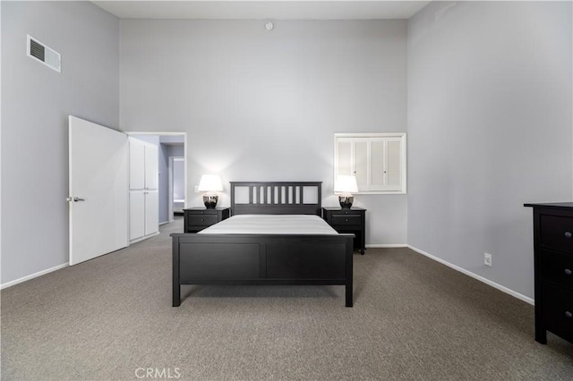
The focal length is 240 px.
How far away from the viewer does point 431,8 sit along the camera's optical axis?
370cm

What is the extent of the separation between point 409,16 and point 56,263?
21.7 feet

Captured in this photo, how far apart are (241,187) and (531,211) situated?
377 centimetres

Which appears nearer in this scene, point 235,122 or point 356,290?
point 356,290

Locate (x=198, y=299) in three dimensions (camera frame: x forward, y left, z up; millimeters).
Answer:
(2396, 867, -1070)

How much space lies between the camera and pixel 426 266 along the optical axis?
3342 mm

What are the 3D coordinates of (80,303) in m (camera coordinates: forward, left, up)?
(2.30, 1.95, -1.07)

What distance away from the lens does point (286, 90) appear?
4.37 m

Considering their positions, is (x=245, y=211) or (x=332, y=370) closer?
(x=332, y=370)

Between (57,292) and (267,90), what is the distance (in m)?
3.96

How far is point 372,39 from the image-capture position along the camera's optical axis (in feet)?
14.3

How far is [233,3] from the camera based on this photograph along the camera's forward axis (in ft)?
12.9

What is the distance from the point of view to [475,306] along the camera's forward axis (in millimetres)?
2242

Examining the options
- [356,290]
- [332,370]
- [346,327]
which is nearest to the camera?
[332,370]

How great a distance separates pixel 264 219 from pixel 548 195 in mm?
2884

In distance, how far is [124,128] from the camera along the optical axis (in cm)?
442

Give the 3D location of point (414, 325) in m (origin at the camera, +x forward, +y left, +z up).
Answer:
(1.94, -1.02, -1.07)

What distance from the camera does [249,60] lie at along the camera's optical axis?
437 centimetres

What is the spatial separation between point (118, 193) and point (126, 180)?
1.09 feet

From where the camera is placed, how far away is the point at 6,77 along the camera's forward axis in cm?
269

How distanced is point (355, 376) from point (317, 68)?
441 centimetres

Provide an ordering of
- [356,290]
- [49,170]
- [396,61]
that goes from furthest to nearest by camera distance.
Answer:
1. [396,61]
2. [49,170]
3. [356,290]

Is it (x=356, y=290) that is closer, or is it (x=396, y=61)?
(x=356, y=290)
